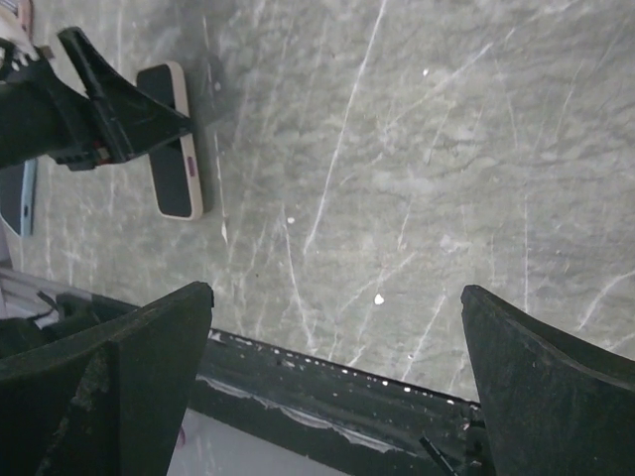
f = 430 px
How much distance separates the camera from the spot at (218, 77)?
approximately 40.2 centimetres
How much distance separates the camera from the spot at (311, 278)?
approximately 39.6 centimetres
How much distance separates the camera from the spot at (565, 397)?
approximately 7.3 centimetres
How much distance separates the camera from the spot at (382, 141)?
approximately 32.5 centimetres
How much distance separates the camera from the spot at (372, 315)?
approximately 36.8 centimetres
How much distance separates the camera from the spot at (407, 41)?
approximately 29.7 centimetres
